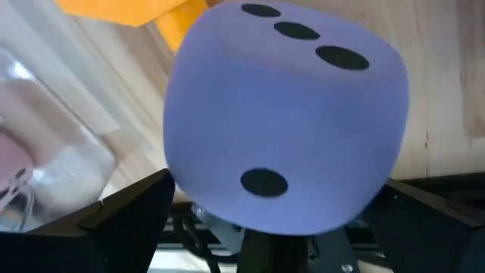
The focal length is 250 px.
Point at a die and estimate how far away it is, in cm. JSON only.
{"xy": [284, 120], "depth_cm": 6.9}
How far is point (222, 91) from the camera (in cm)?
7.0
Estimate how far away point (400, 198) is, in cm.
7.9
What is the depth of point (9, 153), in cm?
25.4
